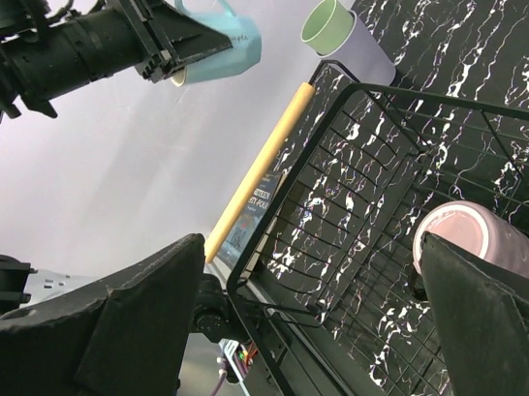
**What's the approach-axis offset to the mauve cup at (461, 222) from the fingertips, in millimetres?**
113 mm

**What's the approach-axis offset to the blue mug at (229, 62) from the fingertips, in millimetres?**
333 mm

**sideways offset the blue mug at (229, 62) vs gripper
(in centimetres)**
9.9 cm to the left

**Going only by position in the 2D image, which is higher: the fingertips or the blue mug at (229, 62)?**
The blue mug at (229, 62)

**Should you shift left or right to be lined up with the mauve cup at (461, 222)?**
Right

